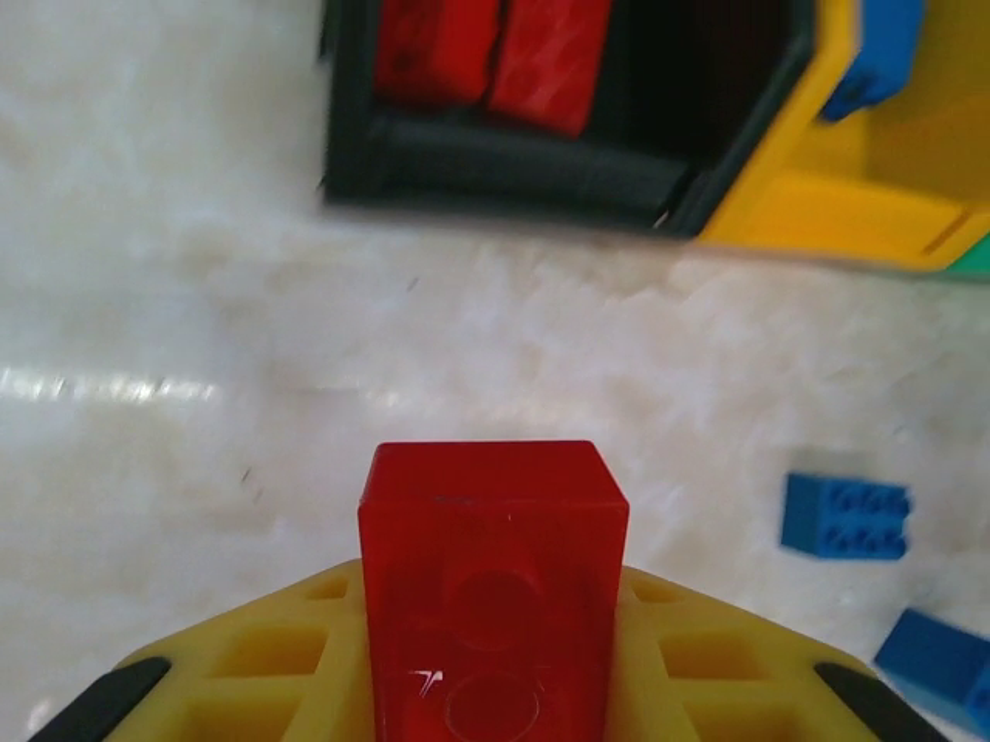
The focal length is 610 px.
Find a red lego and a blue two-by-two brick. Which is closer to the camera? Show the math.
Red lego: at (492, 541), depth ≈ 6.8 cm
Blue two-by-two brick: at (837, 518), depth ≈ 23.8 cm
Depths: 6.8 < 23.8
Closer to the camera: red lego
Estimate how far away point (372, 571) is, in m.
0.068
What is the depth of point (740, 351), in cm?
24.5
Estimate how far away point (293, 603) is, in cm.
7.6
